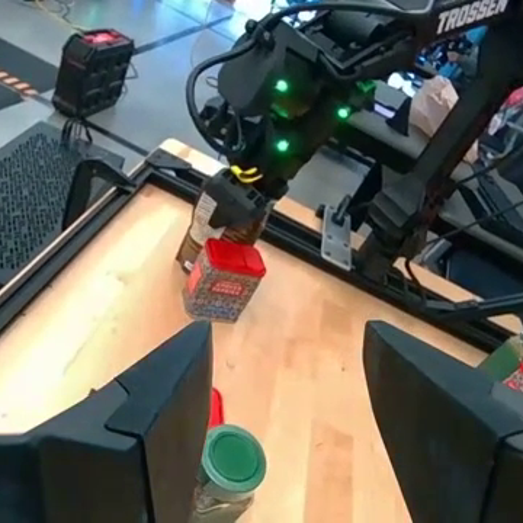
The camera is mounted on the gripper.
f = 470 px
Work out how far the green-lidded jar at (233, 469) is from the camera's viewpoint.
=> Approximately 28 centimetres.
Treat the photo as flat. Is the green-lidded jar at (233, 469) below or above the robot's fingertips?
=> Below.
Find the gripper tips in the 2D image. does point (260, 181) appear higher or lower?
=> Higher.
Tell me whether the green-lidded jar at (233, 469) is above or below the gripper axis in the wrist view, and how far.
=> 15 centimetres down.
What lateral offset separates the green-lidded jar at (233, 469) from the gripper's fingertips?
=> 2 centimetres left.
